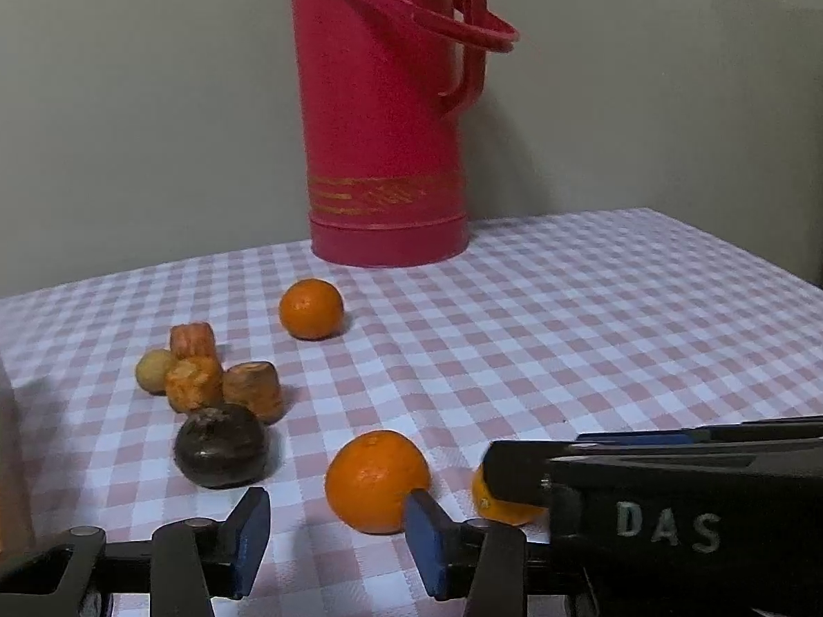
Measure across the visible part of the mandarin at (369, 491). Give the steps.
Real span ≈ 3.9 cm
Edges: (347, 525), (406, 436)
Apparent span = √((406 - 347)² + (525 - 436)²) = 107 px
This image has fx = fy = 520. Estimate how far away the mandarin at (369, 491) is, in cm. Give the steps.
Distance = focal length · real span / apparent span = 520 · 3.9 / 107 = 19.0 cm
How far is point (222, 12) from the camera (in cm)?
42.9
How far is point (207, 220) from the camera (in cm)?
53.5
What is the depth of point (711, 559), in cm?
6.7
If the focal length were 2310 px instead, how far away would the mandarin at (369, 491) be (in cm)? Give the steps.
Distance = focal length · real span / apparent span = 2310 · 3.9 / 107 = 84.2 cm
